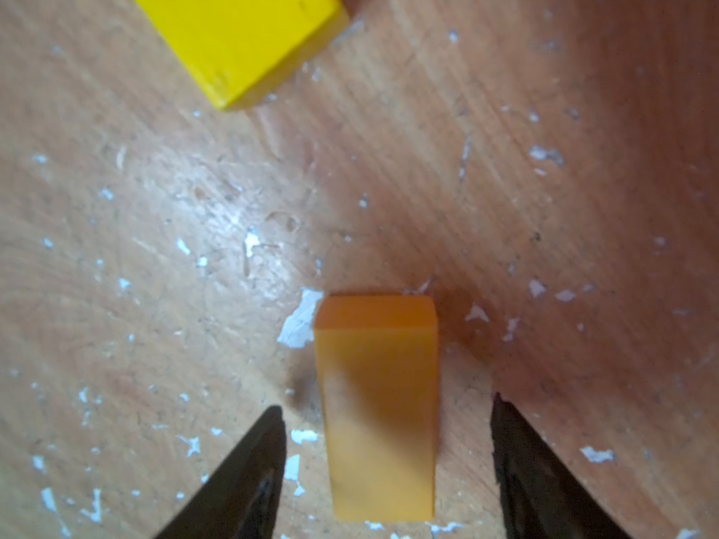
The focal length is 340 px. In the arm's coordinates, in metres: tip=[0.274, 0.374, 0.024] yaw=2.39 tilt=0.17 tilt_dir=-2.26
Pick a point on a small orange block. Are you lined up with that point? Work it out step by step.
Small orange block: at (378, 406)
Where the gripper would land: (391, 424)
Error right in the picture ≈ -0.004 m
Error up in the picture ≈ 0.014 m
Picture right, in the arm's axes = (cos(yaw), sin(yaw)) = (cos(2.39), sin(2.39)) = (-0.731, 0.683)
Picture up, in the arm's axes = (-sin(yaw), cos(yaw)) = (-0.683, -0.731)
Move = error right * picture right + error up * picture up = -0.004 * (-0.731, 0.683) + 0.014 * (-0.683, -0.731) = (-0.007, -0.013) m
New position = tip + move = (0.274, 0.374) + (-0.007, -0.013) = (0.267, 0.361) m
Length of the move = sqrt((-0.007)^2 + (-0.013)^2) = 0.015 m
Lined up (within 0.02 m)? 0.015 < 0.02, so yes
